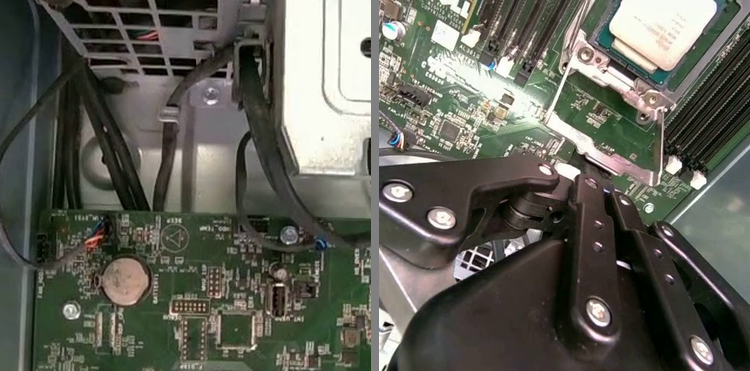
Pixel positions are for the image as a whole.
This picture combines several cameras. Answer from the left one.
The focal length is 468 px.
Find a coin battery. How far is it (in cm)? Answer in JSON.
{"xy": [127, 275], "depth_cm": 19.9}
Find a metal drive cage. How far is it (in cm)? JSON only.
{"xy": [365, 55], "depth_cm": 12.8}
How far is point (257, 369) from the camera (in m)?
0.20
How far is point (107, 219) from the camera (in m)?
0.19
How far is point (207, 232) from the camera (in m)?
0.21
